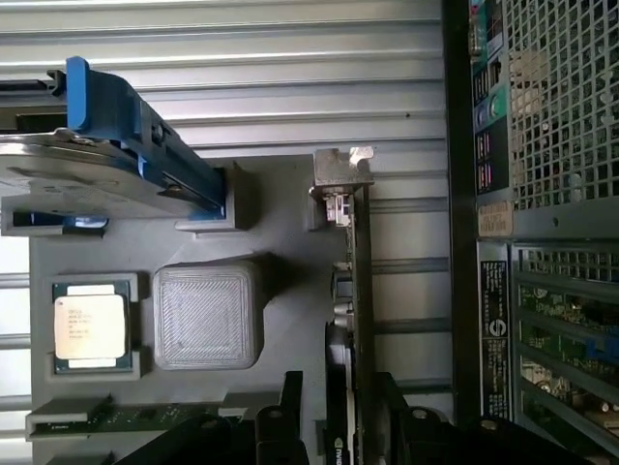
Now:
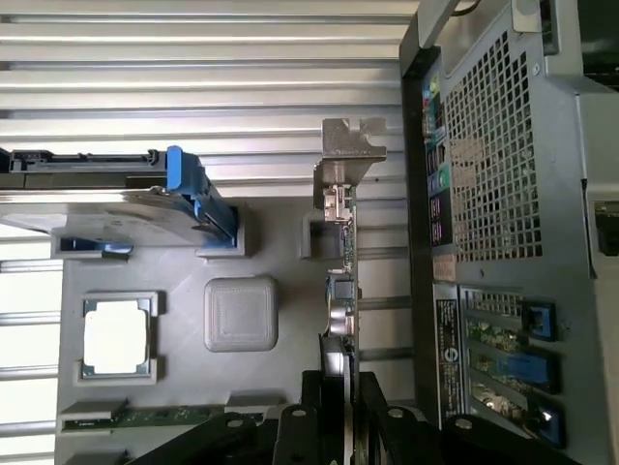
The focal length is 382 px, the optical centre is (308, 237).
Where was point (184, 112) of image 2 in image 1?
[172, 36]
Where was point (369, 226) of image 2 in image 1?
[400, 172]
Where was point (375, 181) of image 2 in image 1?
[406, 117]
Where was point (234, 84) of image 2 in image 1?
out of view
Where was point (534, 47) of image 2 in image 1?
out of view
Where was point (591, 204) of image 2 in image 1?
out of view
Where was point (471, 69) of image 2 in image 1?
out of view
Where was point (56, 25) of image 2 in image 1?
out of view
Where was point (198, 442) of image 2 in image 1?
on the gripper
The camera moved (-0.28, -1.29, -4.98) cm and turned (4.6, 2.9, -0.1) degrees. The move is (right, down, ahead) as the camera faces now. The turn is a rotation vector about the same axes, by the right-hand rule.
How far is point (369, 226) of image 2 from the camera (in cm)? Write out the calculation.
In image 1: (400, 172)
Lens distortion: small
Without the rotation = (400, 172) rotated by (-4.6, -2.9, 0.1) degrees = (379, 204)
Shift in y = 204 - 226 = -22 px
Pixels from centre = 204 - 237 = -33 px
Depth = (focal length * move down - pixels from centre * move ahead) / shift = (382 * (-1.29) - (-33) * (-4.98)) / (-22) = (-492.78 - 164.34) / (-22) = -657.12 / (-22) = 29.9 cm
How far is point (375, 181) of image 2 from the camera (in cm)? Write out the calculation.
In image 1: (406, 117)
Lens distortion: small
Without the rotation = (406, 117) rotated by (-4.6, -2.9, 0.1) degrees = (384, 151)
Shift in y = 151 - 181 = -30 px
Pixels from centre = 151 - 237 = -86 px
Depth = (focal length * move down - pixels from centre * move ahead) / shift = (382 * (-1.29) - (-86) * (-4.98)) / (-30) = (-492.78 - 428.28) / (-30) = -921.06 / (-30) = 30.7 cm
